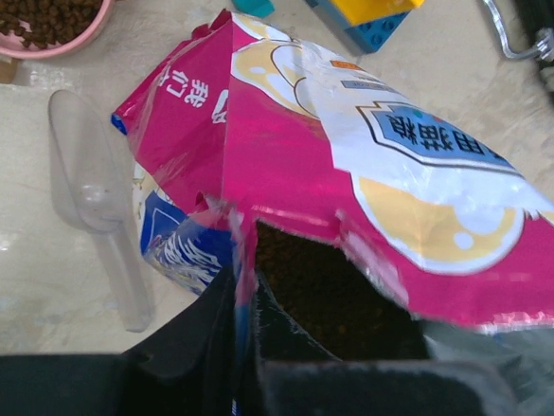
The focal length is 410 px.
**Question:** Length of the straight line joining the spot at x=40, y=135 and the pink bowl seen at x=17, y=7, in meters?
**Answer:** About 0.10 m

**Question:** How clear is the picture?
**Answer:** It is fairly clear but a little soft, with dark, blurry shapes along the bottom edge.

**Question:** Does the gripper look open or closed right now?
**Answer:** Hard to tell from this view

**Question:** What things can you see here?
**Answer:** There is an open pink, white and blue bag with brown contents, a clear plastic scoop, a pink bowl of brown pellets, part of a yellow and blue object, a bit of something teal, and a metal hook-like piece beside something black.

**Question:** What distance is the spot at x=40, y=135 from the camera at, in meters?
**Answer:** About 0.34 m

